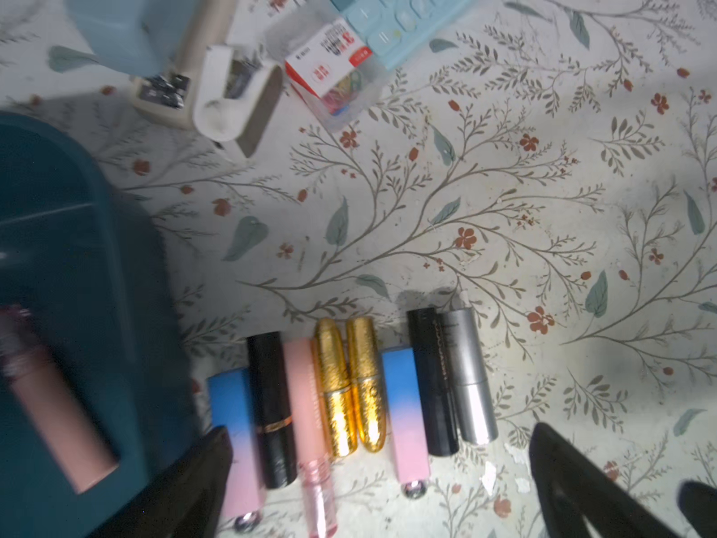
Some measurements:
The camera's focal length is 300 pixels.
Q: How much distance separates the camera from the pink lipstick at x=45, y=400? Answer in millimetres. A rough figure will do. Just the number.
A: 169
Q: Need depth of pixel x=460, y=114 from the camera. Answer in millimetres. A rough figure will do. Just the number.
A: 224
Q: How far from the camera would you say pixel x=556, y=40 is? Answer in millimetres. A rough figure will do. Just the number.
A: 238
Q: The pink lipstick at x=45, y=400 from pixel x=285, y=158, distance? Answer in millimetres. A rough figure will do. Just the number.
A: 182
